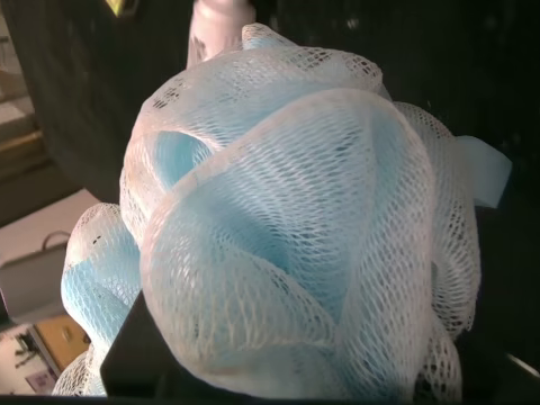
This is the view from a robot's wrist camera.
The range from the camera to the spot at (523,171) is 18 centimetres.
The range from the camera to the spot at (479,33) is 17 centimetres.
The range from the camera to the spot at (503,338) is 23 centimetres.
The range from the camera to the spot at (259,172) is 7 centimetres.
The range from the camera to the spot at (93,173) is 54 centimetres.
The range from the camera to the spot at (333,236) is 8 centimetres.
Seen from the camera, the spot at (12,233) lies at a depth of 189 centimetres.
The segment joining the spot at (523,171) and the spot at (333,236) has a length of 16 centimetres.
